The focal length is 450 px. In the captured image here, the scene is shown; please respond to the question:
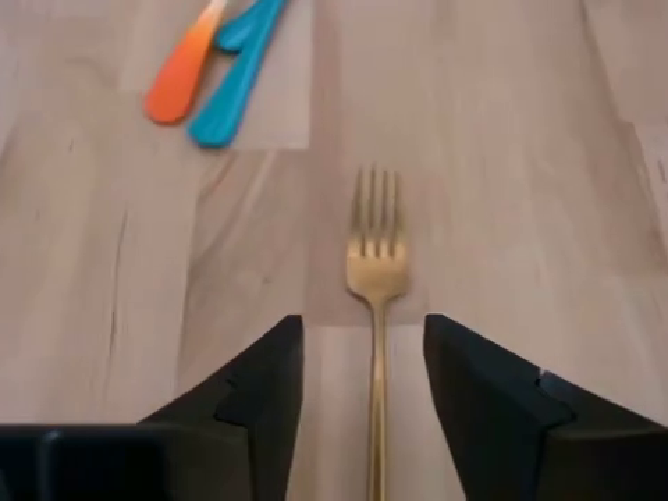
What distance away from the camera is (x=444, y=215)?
184 millimetres

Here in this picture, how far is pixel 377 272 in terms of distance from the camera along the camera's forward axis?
0.568 feet

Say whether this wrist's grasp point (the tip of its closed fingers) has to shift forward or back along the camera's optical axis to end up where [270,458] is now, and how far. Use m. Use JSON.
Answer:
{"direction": "back", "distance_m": 0.040}

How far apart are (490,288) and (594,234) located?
0.050 m

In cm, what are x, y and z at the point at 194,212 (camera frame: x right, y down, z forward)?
(-5.7, -1.6, 18.4)

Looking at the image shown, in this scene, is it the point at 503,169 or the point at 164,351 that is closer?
the point at 164,351

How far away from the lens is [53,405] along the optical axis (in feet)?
0.504

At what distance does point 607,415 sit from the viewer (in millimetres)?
62

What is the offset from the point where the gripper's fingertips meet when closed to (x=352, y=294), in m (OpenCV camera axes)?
(-0.002, -0.002, 0.061)

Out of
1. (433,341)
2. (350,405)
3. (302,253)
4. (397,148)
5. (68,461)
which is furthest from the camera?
(397,148)

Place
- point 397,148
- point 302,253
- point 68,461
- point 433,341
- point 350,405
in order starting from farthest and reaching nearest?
point 397,148
point 302,253
point 350,405
point 433,341
point 68,461

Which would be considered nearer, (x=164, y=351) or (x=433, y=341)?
(x=433, y=341)

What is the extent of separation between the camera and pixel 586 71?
21.5 cm

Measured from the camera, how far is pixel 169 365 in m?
0.159

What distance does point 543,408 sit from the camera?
0.210 feet

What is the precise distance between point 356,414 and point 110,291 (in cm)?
10.3

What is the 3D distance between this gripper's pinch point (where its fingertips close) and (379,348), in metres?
0.055

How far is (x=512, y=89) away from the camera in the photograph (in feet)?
0.692

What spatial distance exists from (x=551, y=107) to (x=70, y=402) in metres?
0.230

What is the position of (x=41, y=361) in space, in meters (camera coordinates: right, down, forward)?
(-0.106, 0.040, 0.160)

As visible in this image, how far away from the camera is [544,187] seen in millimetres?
189

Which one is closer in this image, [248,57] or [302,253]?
[302,253]

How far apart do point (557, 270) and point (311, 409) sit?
0.107m

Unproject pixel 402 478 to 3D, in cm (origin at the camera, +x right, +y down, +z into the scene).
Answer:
(2.2, 7.3, 14.5)

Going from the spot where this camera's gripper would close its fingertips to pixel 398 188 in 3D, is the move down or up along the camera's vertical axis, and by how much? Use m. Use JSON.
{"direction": "up", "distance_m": 0.045}

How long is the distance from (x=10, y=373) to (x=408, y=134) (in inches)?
7.15

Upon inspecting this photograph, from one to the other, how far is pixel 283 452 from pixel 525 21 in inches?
9.38
